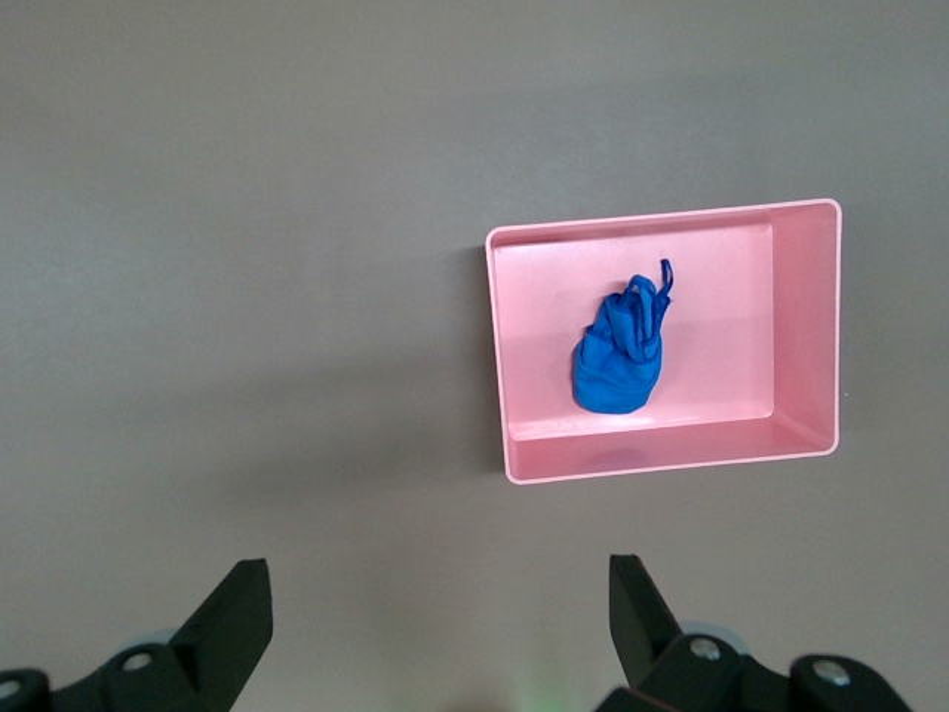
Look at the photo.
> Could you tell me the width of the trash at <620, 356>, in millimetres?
Maybe 77 mm.
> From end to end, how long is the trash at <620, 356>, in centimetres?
Looks like 14.1 cm.
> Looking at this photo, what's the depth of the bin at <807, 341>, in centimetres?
Around 57.4 cm.
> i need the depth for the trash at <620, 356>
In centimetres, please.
Estimated at 60.3 cm.
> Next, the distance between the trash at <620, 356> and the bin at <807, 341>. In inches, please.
Around 7.3 in, point to point.
